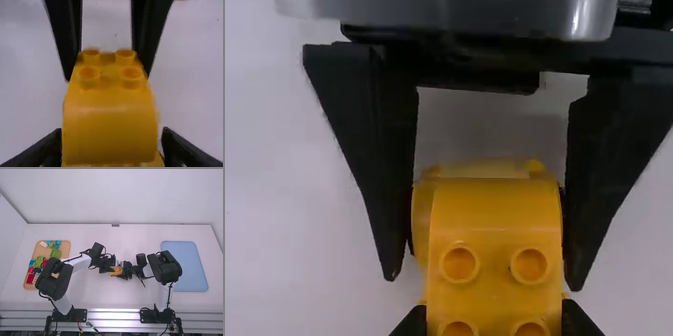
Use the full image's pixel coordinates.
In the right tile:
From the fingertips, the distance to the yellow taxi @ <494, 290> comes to 16 mm.
